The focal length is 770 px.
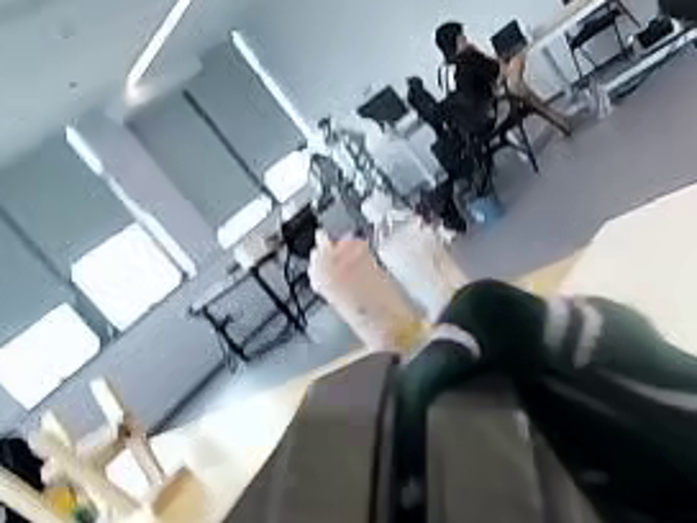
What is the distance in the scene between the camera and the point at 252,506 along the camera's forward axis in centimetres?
7.0

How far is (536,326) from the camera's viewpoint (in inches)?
3.78

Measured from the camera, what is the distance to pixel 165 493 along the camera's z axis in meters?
1.20

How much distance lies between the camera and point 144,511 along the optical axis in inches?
46.80

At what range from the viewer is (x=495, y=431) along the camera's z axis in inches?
2.89

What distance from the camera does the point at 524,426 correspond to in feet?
0.25

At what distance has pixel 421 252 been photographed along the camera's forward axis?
82.5 cm
